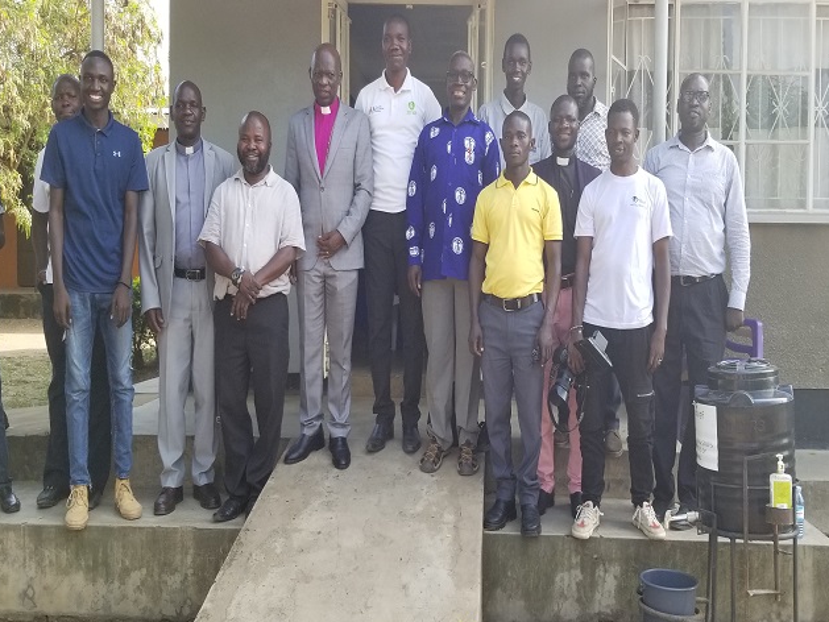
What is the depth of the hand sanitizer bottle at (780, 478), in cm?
331.2
